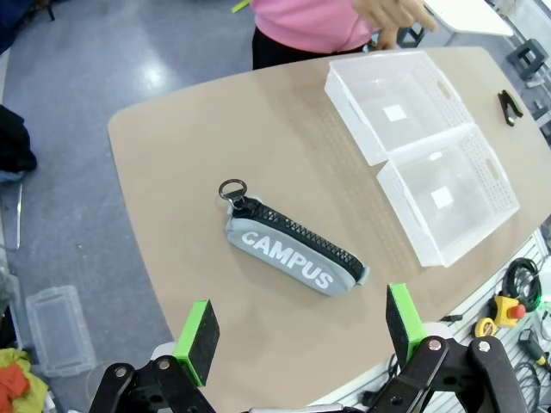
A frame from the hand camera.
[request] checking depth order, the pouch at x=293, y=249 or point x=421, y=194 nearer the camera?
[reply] the pouch at x=293, y=249
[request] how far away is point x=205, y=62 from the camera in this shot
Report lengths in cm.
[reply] ~169.3 cm
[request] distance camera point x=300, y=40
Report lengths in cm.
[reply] ~74.1 cm
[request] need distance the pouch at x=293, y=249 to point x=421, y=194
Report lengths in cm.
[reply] ~31.4 cm
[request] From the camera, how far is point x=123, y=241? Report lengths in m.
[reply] ~1.310 m
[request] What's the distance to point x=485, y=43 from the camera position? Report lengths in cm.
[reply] ~239.9 cm
